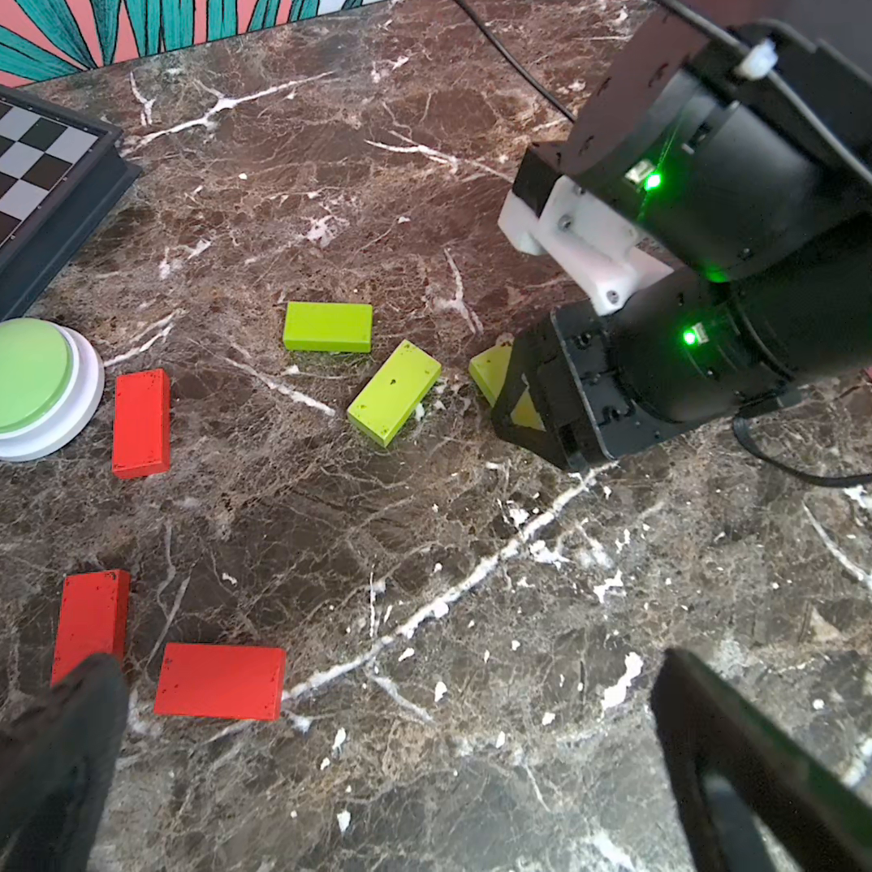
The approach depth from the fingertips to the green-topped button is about 231 mm.
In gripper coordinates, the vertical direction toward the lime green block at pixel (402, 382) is down.
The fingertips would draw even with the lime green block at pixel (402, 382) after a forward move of 239 mm.
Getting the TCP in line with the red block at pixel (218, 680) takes 83 mm left and 163 mm down.
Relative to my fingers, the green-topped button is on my left.
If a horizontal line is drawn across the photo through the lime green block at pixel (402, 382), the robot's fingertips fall below it.
